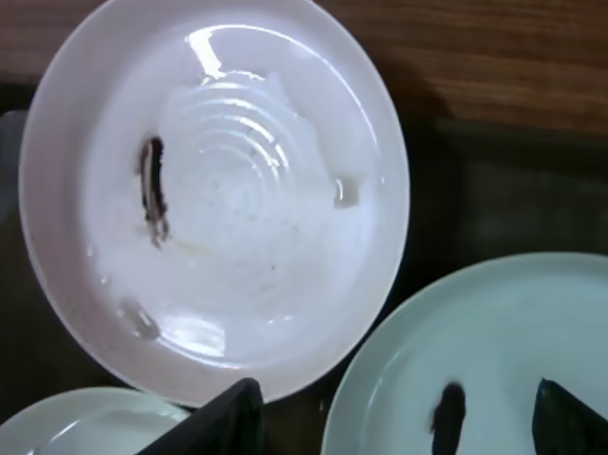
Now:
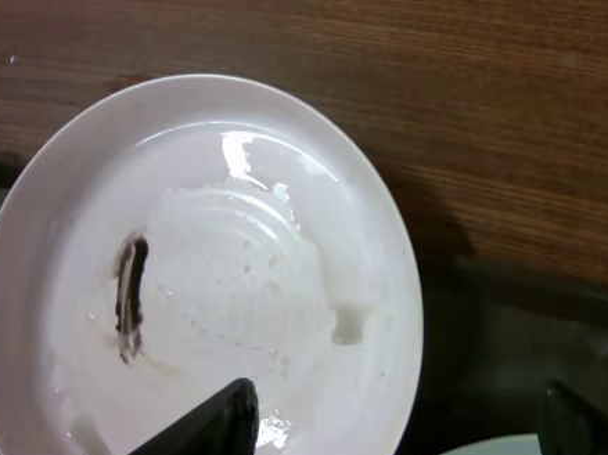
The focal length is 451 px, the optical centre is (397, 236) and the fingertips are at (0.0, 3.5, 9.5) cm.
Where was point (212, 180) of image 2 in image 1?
[211, 75]
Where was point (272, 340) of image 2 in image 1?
[282, 212]
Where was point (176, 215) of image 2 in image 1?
[183, 111]
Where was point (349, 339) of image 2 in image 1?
[348, 203]
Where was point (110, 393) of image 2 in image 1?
[148, 274]
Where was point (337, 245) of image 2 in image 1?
[330, 121]
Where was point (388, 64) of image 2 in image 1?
out of view
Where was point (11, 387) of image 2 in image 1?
[66, 276]
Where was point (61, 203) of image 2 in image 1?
[80, 110]
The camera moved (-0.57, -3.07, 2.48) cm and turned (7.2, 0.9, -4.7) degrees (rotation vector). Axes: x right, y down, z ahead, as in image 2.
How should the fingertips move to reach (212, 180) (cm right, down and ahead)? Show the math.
In image 1: (211, 75)
Lens distortion: small
Corrected for the turn = (211, 75) rotated by (-7.2, -0.9, 4.7) degrees = (221, 121)
Shift in y = 121 - 180 = -59 px
Pixels from centre = 121 - 236 = -115 px
Depth = (focal length * move down - pixels from centre * move ahead) / shift = (451 * (-3.07) - (-115) * 2.48) / (-59) = (-1384.57 - (-285.2)) / (-59) = -1099.37 / (-59) = 18.6 cm
Right of the camera = (x - centre x) * depth / focal length = (212 - 397) * 18.6 / 451 = -7.6 cm
Down from the camera = (y - centre y) * depth / focal length = (180 - 236) * 18.6 / 451 = -2.3 cm
Offset = (right, down, depth) - fingertips = (-7.6, -2.3, 18.6) - (0.0, 3.5, 9.5) = (-7.6, -5.8, 9.1) cm
Between the fingers? no
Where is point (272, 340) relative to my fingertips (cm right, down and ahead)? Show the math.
In image 1: (282, 212)
Lens distortion: small
Corrected for the turn = (282, 212) rotated by (-7.2, -0.9, 4.7) degrees = (274, 259)
Shift in y = 259 - 340 = -81 px
Pixels from centre = 259 - 236 = 23 px
Depth = (focal length * move down - pixels from centre * move ahead) / shift = (451 * (-3.07) - 23 * 2.48) / (-81) = (-1384.57 - 57.04) / (-81) = -1441.61 / (-81) = 17.8 cm
Right of the camera = (x - centre x) * depth / focal length = (272 - 397) * 17.8 / 451 = -4.9 cm
Down from the camera = (y - centre y) * depth / focal length = (340 - 236) * 17.8 / 451 = 4.1 cm
Offset = (right, down, depth) - fingertips = (-4.9, 4.1, 17.8) - (0.0, 3.5, 9.5) = (-4.9, 0.6, 8.3) cm
Between the fingers? no
